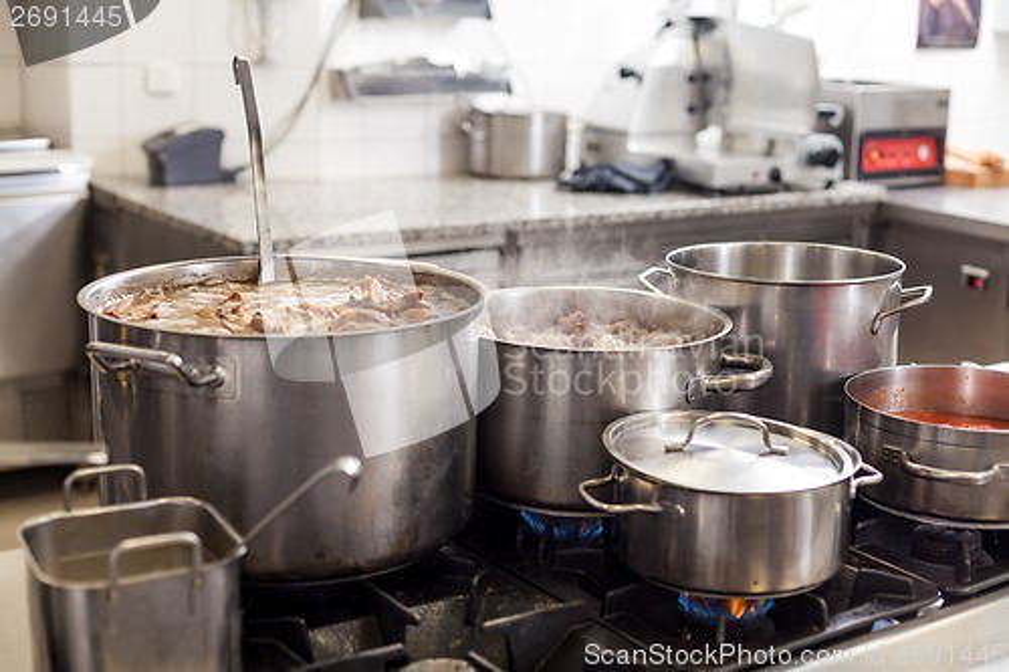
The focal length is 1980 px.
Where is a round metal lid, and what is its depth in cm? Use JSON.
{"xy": [727, 453], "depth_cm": 192.4}
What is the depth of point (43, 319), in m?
4.12
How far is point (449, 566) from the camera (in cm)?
196.0
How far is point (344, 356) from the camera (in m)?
1.79
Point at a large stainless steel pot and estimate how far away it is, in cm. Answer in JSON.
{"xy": [297, 420], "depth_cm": 179.5}
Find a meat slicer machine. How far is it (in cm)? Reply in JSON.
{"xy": [719, 109], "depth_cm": 441.0}
